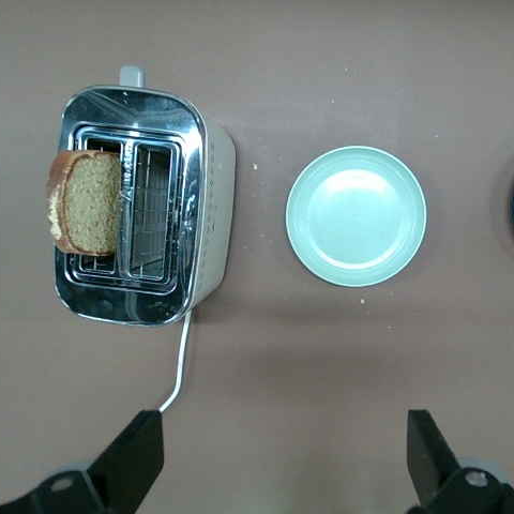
Quick one: fingertip distance to the bread slice at (85, 181)? Use millimeters.
346 mm
